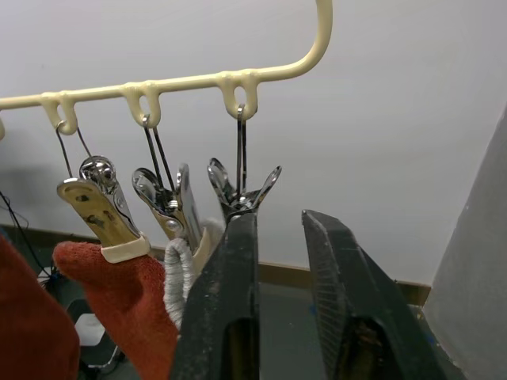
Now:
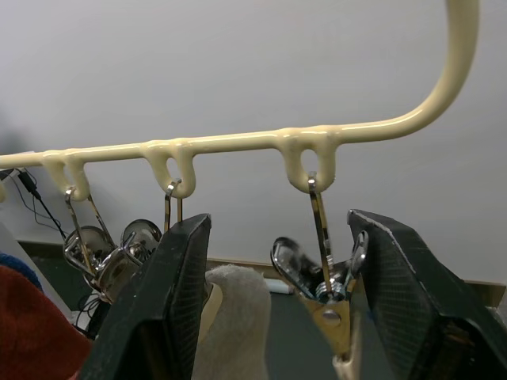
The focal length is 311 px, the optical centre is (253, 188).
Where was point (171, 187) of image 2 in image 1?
moved
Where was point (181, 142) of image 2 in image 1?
moved
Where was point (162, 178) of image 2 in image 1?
moved
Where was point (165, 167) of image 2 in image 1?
moved
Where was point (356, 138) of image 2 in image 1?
moved
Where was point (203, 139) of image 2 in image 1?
moved
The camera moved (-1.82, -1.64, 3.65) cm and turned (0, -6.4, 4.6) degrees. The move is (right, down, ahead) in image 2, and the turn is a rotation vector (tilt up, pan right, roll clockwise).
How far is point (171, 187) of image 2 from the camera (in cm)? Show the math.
Same point in image 1: it moved, so can't triangulate
Depth ≈ 13.2 cm
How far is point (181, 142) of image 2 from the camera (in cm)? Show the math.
Same point in image 1: it moved, so can't triangulate
Depth ≈ 11.7 cm
